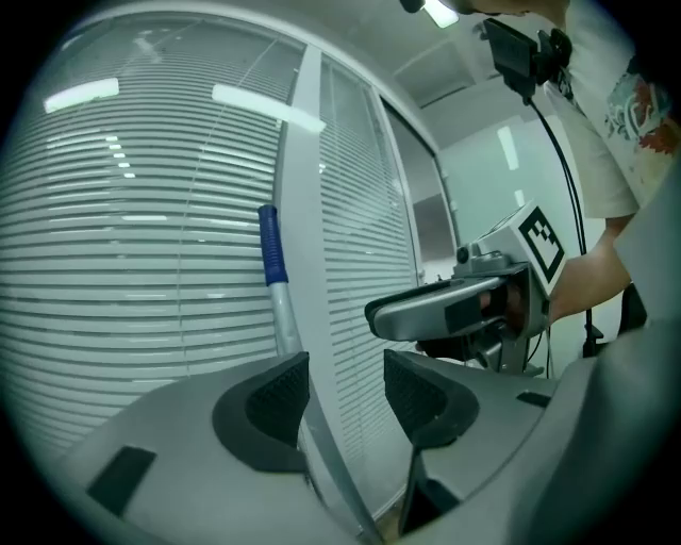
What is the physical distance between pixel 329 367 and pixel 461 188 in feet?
5.718

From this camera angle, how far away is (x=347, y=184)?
0.438 meters

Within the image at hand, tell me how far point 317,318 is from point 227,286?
179 millimetres

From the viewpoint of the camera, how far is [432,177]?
166.2cm

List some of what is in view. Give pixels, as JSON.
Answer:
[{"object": "blinds", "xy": [129, 267]}]

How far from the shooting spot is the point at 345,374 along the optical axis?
34.7 cm

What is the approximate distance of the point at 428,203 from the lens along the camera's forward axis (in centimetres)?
192.8

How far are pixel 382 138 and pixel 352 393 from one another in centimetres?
100.7

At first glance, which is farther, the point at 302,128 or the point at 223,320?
the point at 302,128

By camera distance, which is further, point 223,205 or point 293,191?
point 293,191

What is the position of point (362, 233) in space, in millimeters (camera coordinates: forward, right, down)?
(446, 51, -107)

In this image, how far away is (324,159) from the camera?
0.396m

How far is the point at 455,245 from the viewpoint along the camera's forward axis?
1.315m

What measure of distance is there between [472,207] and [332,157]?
141.3 centimetres

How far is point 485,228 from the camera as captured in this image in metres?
1.091

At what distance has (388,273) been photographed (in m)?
0.498

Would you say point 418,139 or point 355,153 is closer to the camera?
point 355,153

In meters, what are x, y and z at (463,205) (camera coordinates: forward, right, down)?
(1.221, 1.093, -0.602)
